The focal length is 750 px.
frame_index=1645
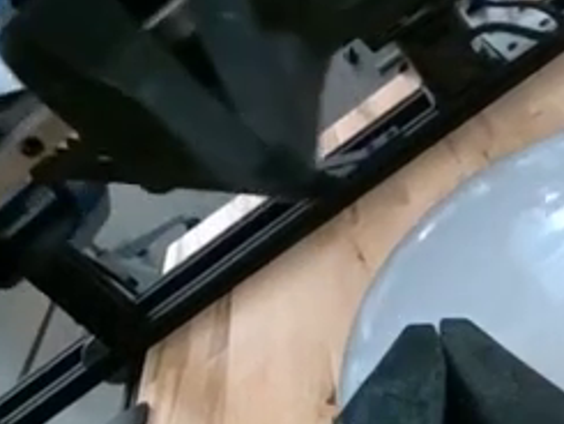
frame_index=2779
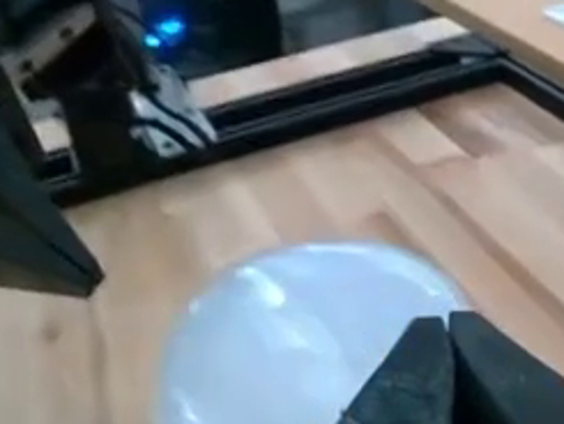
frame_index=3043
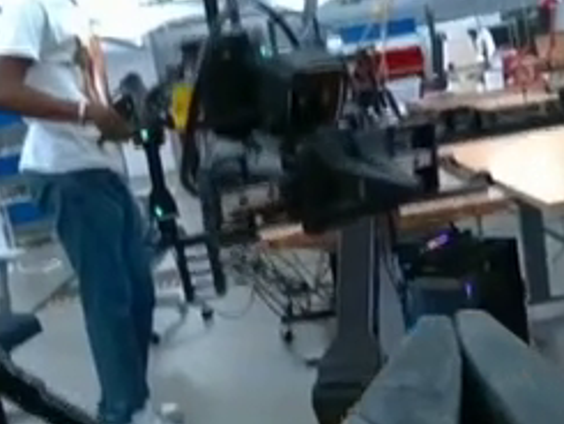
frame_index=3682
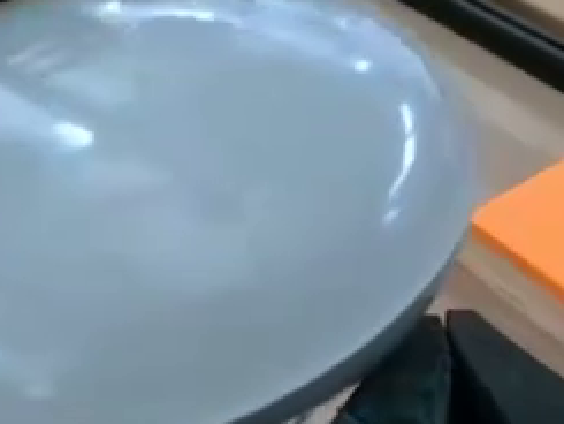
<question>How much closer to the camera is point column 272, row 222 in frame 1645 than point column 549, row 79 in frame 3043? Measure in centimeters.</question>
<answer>390.3 centimetres</answer>
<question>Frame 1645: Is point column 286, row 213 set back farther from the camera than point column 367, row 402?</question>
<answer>yep</answer>
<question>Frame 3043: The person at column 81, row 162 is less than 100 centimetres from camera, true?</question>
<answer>nope</answer>
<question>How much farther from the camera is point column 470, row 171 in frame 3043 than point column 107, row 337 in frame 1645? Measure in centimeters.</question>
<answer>192.0 centimetres</answer>
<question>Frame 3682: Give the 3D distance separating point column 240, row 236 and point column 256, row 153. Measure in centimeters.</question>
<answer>1.6 centimetres</answer>
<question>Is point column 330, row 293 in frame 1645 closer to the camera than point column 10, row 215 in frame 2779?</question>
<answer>nope</answer>
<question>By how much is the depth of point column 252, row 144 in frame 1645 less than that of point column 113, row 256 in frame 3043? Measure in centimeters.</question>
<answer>247.5 centimetres</answer>
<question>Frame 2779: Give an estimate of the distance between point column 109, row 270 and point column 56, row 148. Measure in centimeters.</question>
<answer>17.2 centimetres</answer>
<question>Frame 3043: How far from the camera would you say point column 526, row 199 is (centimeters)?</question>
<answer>207.5 centimetres</answer>
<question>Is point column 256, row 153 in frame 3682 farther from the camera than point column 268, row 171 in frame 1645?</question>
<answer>nope</answer>
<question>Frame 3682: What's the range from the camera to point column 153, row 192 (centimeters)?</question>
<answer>11.0 centimetres</answer>
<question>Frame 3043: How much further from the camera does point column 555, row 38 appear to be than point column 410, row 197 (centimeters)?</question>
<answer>420.7 centimetres</answer>
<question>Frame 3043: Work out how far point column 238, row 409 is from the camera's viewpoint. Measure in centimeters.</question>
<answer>282.2 centimetres</answer>
